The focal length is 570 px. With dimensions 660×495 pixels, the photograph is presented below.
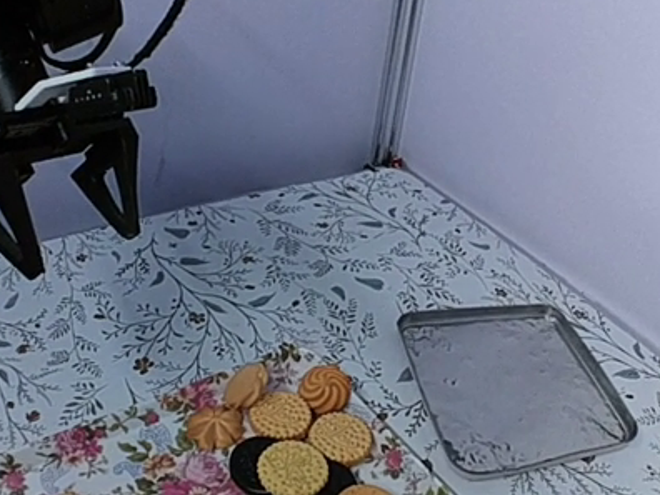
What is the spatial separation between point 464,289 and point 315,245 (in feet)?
0.560

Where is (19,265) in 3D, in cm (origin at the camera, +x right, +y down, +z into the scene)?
(-19.5, 1.1, 32.1)

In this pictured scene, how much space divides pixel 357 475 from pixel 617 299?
38.6cm

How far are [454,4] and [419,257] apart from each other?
0.349 meters

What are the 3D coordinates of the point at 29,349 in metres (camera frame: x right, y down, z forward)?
(-0.268, 0.089, 0.452)

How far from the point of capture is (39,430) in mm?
384

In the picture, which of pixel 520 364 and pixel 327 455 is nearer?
pixel 327 455

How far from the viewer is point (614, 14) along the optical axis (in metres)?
0.513

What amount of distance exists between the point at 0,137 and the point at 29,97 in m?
0.031

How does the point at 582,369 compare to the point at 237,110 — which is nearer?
the point at 582,369

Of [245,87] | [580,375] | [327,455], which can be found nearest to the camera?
[327,455]

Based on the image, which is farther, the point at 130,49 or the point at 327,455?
the point at 130,49

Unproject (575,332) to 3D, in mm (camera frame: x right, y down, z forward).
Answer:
(247, 85, 532)

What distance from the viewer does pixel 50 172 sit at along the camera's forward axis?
62.1cm

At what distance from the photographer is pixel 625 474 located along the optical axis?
39.9 centimetres

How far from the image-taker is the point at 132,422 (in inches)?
15.63

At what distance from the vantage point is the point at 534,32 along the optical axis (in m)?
0.609

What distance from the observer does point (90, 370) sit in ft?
1.457

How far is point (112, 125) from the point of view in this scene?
0.373 meters

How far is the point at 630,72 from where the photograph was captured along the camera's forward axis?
0.517 meters

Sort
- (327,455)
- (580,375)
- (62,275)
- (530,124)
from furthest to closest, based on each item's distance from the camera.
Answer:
(530,124) > (62,275) > (580,375) > (327,455)

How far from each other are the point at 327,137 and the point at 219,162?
6.74 inches

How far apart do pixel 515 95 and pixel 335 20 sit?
0.862 ft
